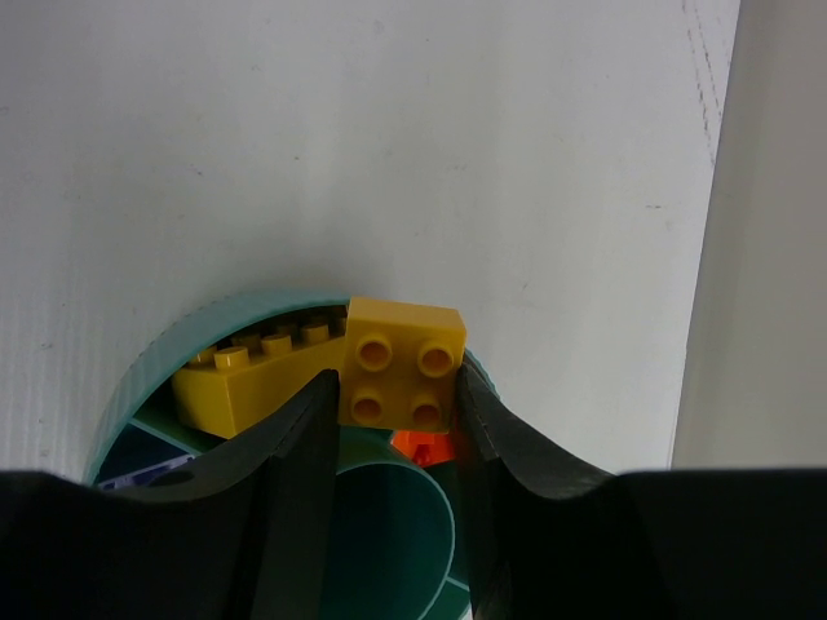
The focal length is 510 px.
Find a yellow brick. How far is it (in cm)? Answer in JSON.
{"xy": [403, 348], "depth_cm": 13.3}
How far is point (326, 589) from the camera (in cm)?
17.2
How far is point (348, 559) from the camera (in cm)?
18.3
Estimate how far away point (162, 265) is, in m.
0.217
